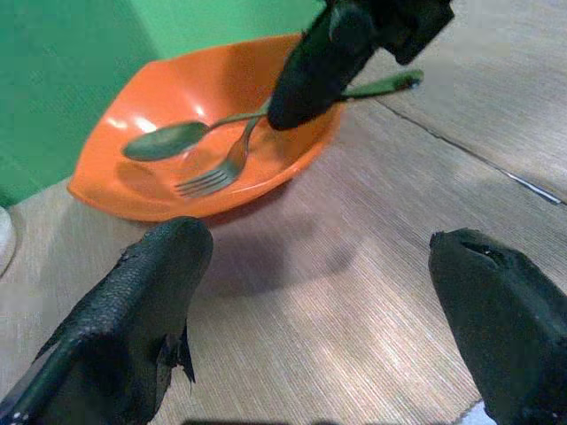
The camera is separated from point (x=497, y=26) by 12.4 inches.
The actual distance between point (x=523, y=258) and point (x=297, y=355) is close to 5.3 inches.
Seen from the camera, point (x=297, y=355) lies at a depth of 7.3 inches.
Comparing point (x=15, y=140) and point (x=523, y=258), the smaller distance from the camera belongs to point (x=523, y=258).
